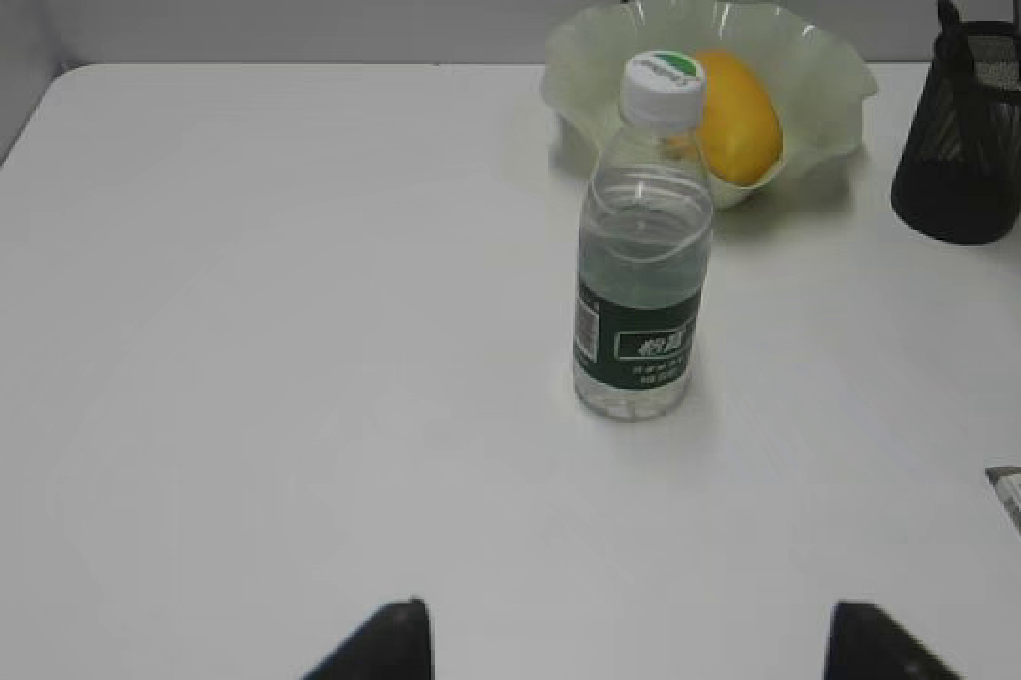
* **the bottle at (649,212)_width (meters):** 0.053
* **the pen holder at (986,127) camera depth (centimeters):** 51.3
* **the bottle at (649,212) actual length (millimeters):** 171
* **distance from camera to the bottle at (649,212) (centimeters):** 37.7
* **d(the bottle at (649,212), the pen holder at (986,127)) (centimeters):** 24.7
